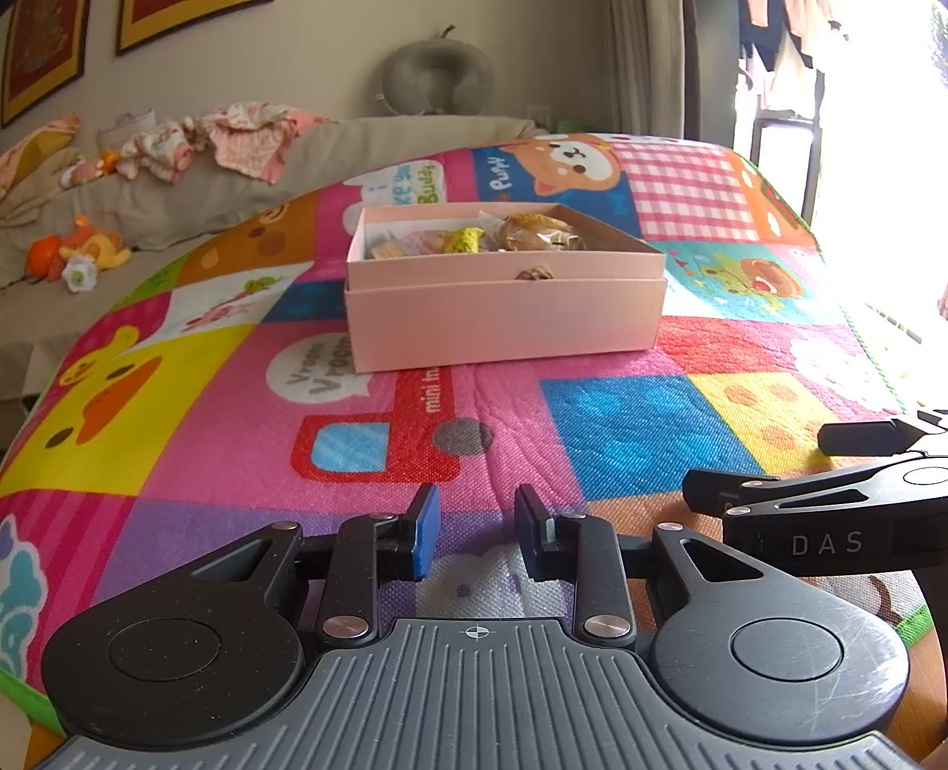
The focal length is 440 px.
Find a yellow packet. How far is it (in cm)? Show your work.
Pixel: (464, 240)
Endpoints: (442, 241), (481, 240)
Size in pixels = √((481 - 442)² + (241 - 240)²) = 39 px
Real size ≈ 3.0 cm
Distance from the camera = focal length × real size / size in pixels = 440 × 3.0 / 39 = 33.8 cm
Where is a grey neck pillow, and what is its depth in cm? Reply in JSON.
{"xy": [438, 74], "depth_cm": 106.7}
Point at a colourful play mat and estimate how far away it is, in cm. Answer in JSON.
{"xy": [622, 426], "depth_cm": 21.7}
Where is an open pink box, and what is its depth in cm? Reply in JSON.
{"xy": [503, 314], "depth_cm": 24.6}
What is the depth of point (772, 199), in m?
0.53
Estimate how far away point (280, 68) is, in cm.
102.8
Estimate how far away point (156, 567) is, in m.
0.13
